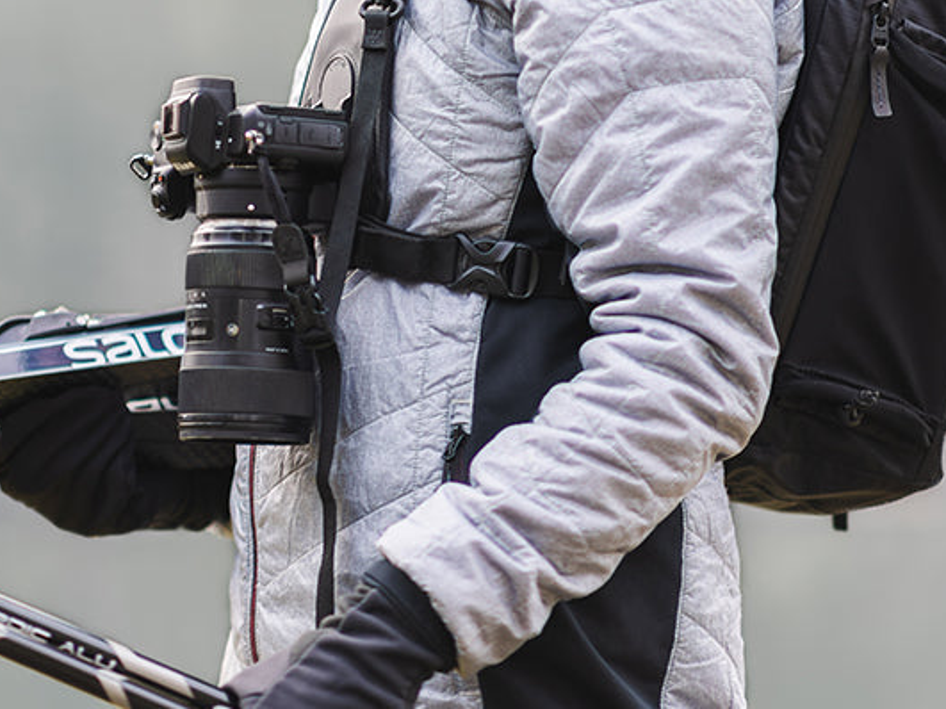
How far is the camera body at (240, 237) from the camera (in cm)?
655.9
